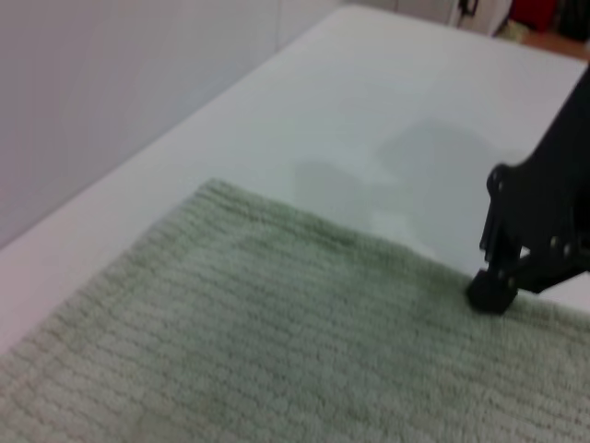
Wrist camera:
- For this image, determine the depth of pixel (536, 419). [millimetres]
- around 273 mm
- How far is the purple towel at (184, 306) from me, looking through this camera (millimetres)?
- can't see any purple towel
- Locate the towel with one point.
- (231, 342)
